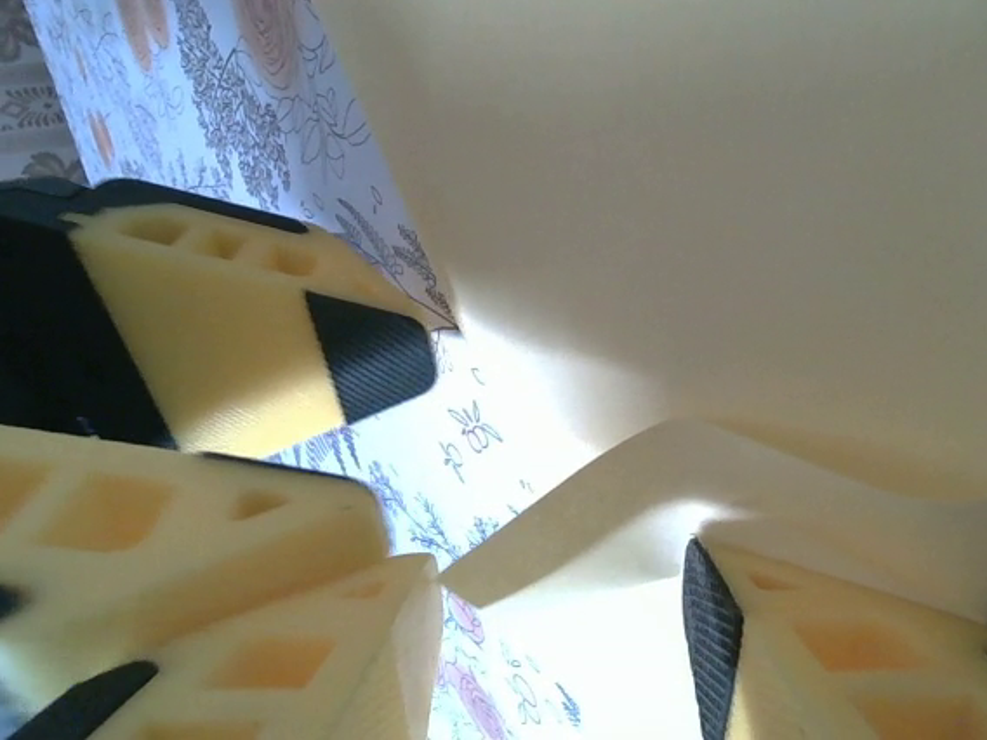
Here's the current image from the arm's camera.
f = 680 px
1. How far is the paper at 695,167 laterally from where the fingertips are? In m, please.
right by 0.014 meters
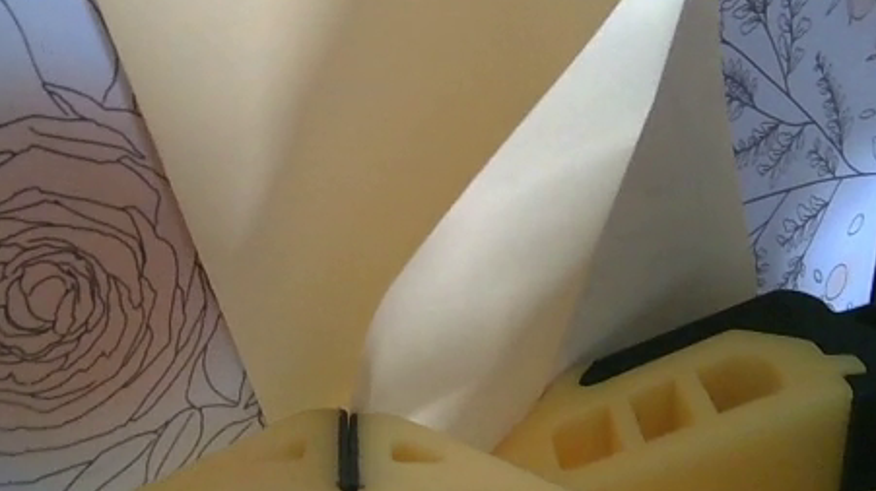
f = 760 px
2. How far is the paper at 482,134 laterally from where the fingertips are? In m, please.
right by 0.017 meters
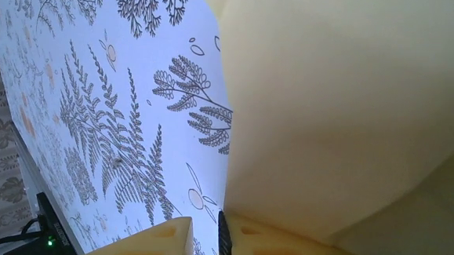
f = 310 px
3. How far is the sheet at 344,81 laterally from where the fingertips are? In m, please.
right by 0.025 meters
